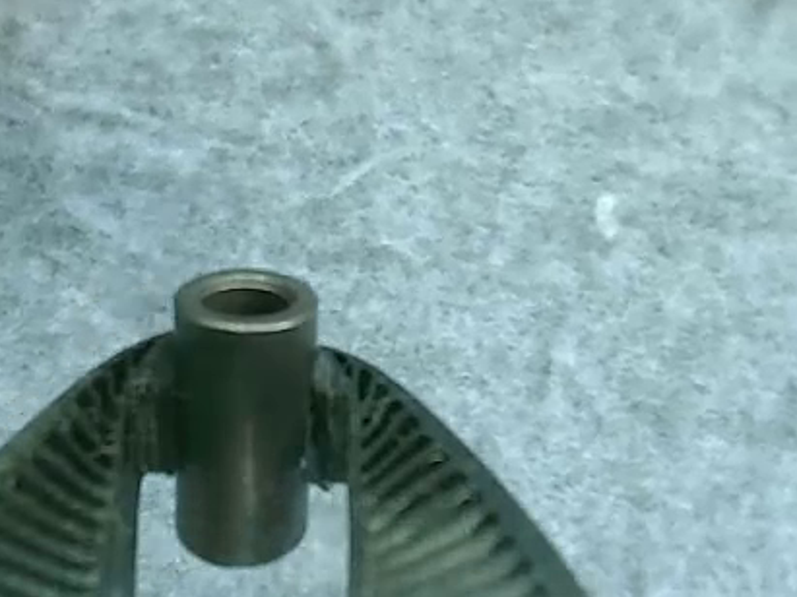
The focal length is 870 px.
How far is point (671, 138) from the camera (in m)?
0.184
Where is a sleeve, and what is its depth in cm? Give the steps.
Pixel: (245, 431)
Edge pixels: (245, 270), (245, 565)
Apparent span = 565 - 270 = 295 px
Real span ≈ 3.8 cm
Depth = focal length × real span / apparent span = 870 × 3.8 / 295 = 11.2 cm
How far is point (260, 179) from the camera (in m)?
0.182
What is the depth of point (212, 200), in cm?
18.1
